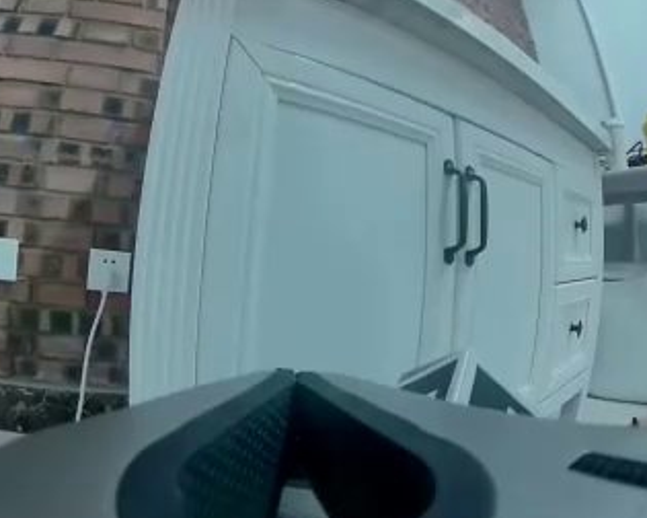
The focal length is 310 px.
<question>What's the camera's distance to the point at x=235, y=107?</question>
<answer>9.4 inches.</answer>
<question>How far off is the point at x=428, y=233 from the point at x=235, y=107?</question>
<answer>10.0 inches.</answer>
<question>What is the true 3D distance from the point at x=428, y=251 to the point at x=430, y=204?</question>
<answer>2.2 inches.</answer>
